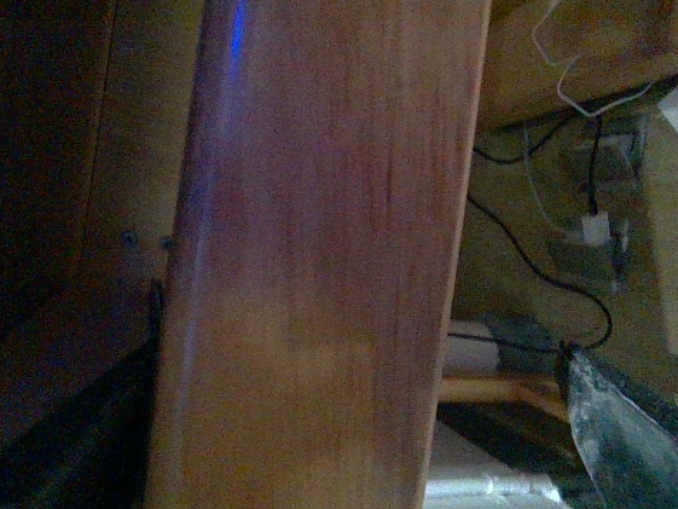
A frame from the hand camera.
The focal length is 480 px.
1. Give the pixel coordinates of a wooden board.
(322, 248)
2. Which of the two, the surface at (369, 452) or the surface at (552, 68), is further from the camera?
the surface at (552, 68)
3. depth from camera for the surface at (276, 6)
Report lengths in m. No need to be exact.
0.07 meters
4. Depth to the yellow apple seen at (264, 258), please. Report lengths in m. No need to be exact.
no yellow apple in view
